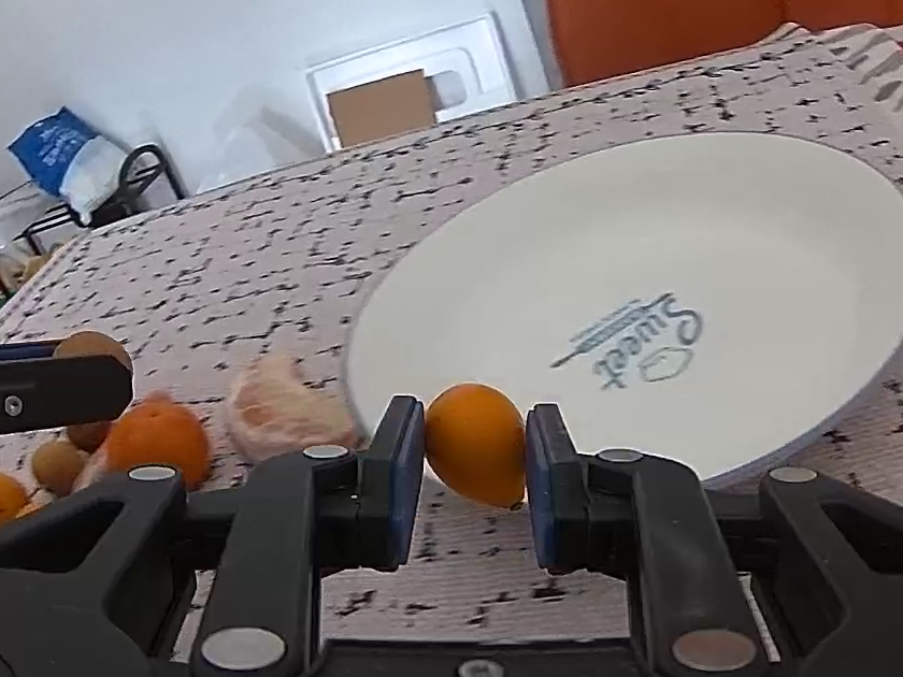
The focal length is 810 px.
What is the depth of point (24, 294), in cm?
58.3
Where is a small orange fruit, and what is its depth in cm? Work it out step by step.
Location: (475, 444)
Edge pixels: (475, 384), (475, 501)
Size in pixels = 501 - 384 = 117 px
Physical size ≈ 2.0 cm
Distance from the camera = focal length · physical size / size in pixels = 810 · 2.0 / 117 = 13.8 cm
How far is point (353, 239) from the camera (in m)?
0.456
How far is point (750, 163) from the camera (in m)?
0.323
